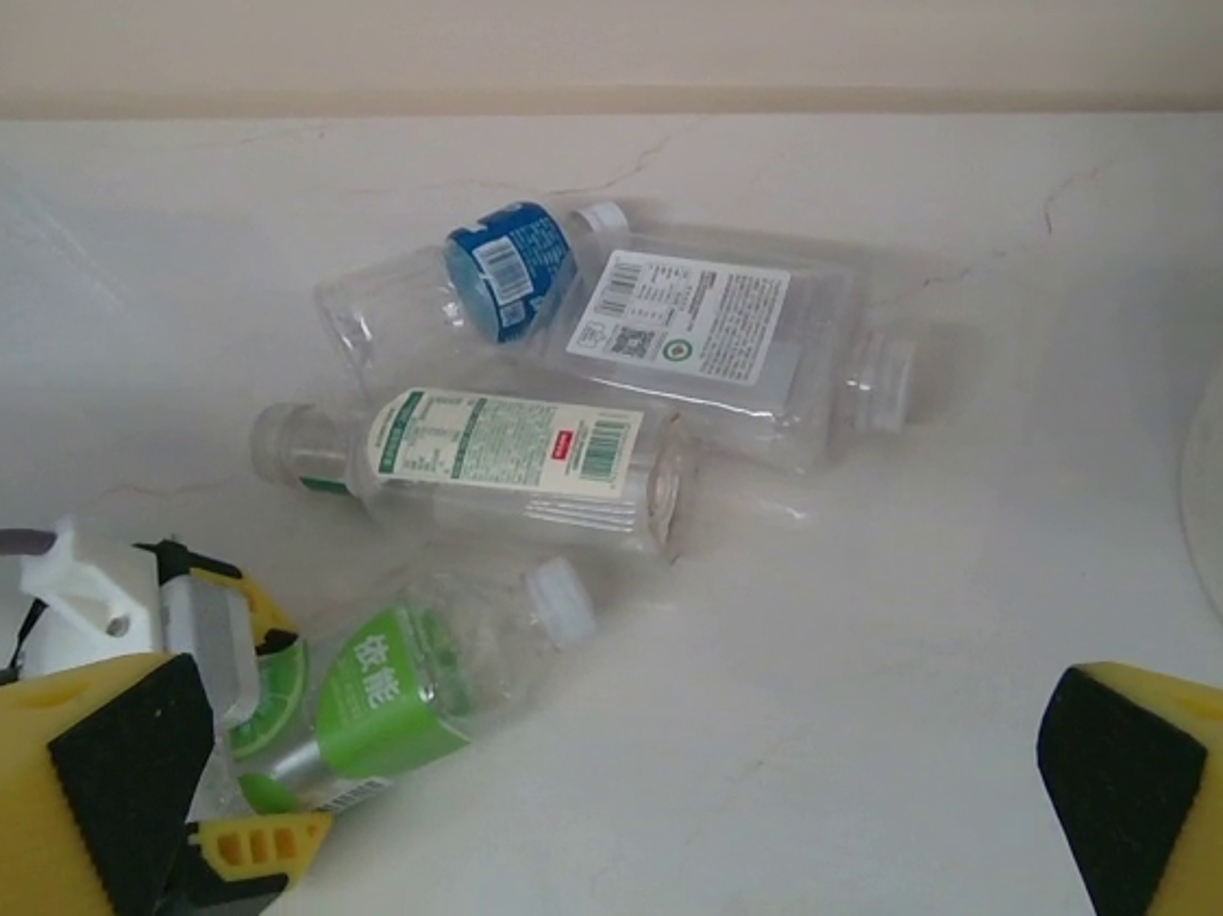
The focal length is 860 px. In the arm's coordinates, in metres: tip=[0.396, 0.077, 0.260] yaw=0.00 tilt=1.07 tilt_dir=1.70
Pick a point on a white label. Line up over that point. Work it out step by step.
White label: pixel (714, 340)
Going straight down, the gripper lands at: (776, 879)
Offset right in the image ≈ -0.004 m
Offset up in the image ≈ 0.195 m
Image right, in the arm's axes = (cos(yaw), sin(yaw)) = (cos(0.00), sin(0.00)) = (1.000, 0.000)
Image up, in the arm's axes = (-sin(yaw), cos(yaw)) = (0.000, 1.000)
Move = offset right × image right + offset up × image up = -0.004 × (1.000, 0.000) + 0.195 × (0.000, 1.000) = (-0.004, 0.195) m
Goal = tip + move = (0.396, 0.077) + (-0.004, 0.195) = (0.392, 0.272) m
Length of the move = √((-0.004)² + 0.195²) = 0.195 m
Lined up already (within 0.02 m)? 0.195 ≥ 0.02, so no
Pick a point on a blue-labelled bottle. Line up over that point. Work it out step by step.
Blue-labelled bottle: pixel (488, 275)
Going straight down, the gripper lands at: (776, 879)
Offset right in the image ≈ -0.106 m
Offset up in the image ≈ 0.243 m
Image right, in the arm's axes = (cos(yaw), sin(yaw)) = (cos(0.00), sin(0.00)) = (1.000, 0.000)
Image up, in the arm's axes = (-sin(yaw), cos(yaw)) = (0.000, 1.000)
Move = offset right × image right + offset up × image up = -0.106 × (1.000, 0.000) + 0.243 × (0.000, 1.000) = (-0.106, 0.243) m
Goal = tip + move = (0.396, 0.077) + (-0.106, 0.243) = (0.290, 0.320) m
Length of the move = √((-0.106)² + 0.243²) = 0.265 m
Lined up already (within 0.02 m)? 0.265 ≥ 0.02, so no
